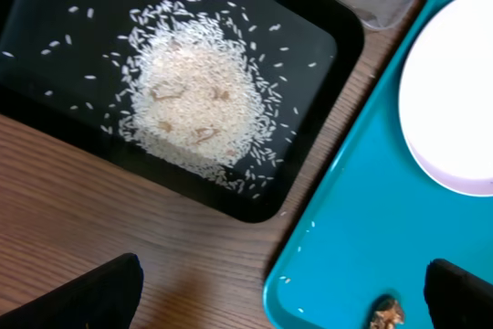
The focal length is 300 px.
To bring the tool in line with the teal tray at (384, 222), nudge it right.
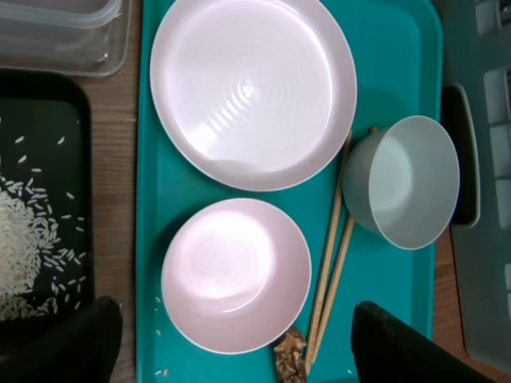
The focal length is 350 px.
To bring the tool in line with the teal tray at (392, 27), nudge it right.
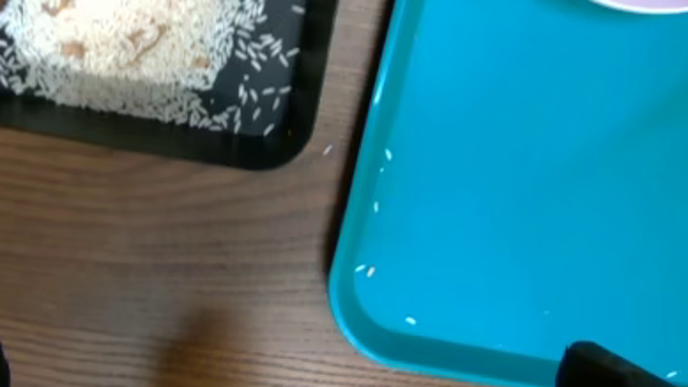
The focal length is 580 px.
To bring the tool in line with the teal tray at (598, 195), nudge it right.
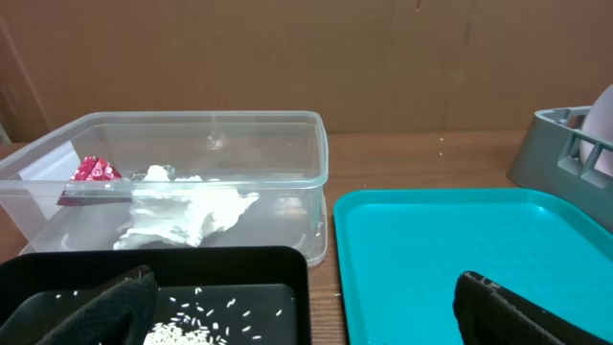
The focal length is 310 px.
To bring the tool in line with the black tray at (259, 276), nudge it left.
